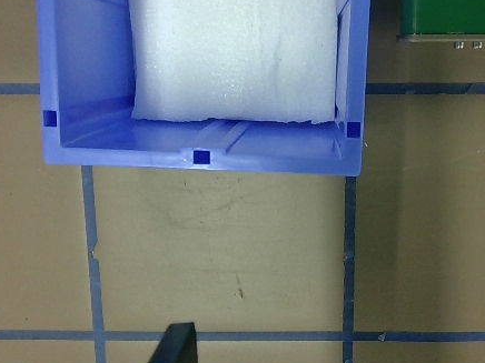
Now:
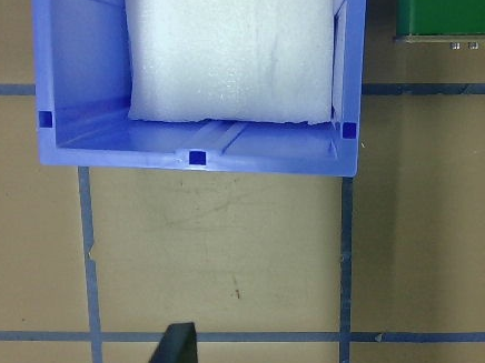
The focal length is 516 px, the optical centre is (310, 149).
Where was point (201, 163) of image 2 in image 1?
[205, 163]
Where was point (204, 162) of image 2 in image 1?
[208, 161]
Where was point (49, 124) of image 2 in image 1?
[53, 124]
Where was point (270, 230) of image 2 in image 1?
[274, 229]
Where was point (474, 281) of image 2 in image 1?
[477, 280]
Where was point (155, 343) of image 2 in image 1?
[155, 343]
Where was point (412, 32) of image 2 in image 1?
[415, 32]
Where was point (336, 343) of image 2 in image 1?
[339, 342]
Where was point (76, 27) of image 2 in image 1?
[80, 26]
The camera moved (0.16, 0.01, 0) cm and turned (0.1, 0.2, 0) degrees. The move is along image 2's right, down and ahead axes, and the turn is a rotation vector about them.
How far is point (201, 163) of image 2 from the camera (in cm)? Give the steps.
Same point in image 1: (205, 163)
Lens distortion: small
Without the rotation = (205, 163) rotated by (-0.1, -0.2, 0) degrees = (203, 164)
Disparity in x = 203 - 201 = 2 px, too small to triangulate
Estimated depth ≈ 32.4 cm
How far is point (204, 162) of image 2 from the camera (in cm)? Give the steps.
Same point in image 1: (208, 161)
Lens distortion: small
Without the rotation = (208, 161) rotated by (-0.1, -0.2, 0) degrees = (206, 162)
Disparity in x = 206 - 204 = 2 px, too small to triangulate
Estimated depth ≈ 32.4 cm
